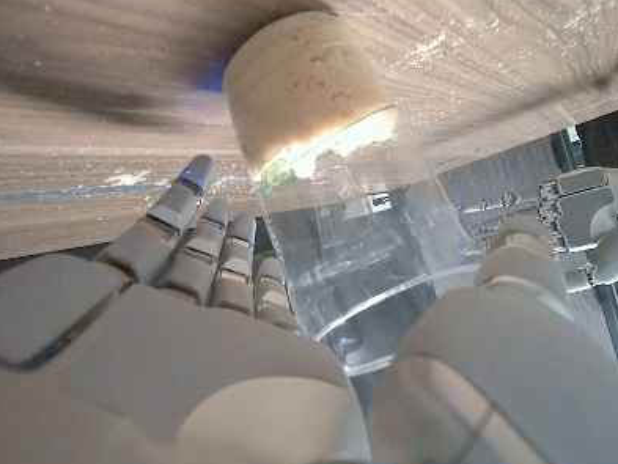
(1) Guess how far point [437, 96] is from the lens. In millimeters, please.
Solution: 311 millimeters
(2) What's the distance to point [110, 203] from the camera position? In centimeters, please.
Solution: 31.8 centimeters
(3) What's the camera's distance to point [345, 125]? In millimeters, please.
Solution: 119 millimeters
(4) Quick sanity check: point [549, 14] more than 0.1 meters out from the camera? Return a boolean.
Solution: true
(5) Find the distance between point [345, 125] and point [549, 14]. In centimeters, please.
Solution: 18.8 centimeters
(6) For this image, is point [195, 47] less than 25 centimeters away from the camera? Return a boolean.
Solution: true
